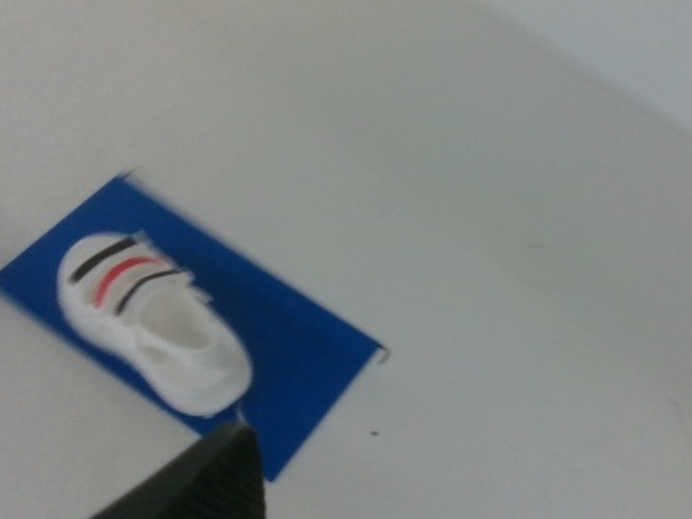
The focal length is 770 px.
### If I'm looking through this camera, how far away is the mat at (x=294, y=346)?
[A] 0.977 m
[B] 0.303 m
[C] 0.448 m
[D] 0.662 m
[C]

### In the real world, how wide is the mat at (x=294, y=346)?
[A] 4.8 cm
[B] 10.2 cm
[B]

